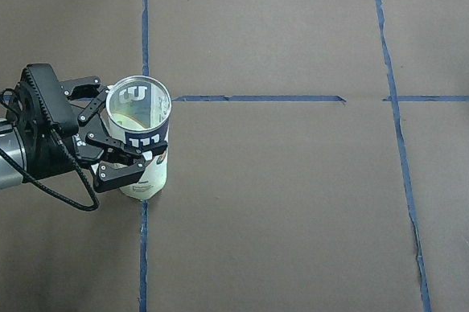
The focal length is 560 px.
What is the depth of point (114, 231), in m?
0.82
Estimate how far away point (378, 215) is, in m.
0.83
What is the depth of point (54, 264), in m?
0.80
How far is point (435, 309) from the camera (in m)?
0.79
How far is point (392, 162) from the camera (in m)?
0.86
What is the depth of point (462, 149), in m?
0.87
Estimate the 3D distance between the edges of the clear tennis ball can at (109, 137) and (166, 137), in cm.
7.0
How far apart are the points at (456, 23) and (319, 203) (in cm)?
41.1
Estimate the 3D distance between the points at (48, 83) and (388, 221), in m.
0.55
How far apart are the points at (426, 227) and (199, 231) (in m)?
0.33
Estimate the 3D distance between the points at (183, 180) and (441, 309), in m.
0.41
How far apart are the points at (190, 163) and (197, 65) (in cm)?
17.6
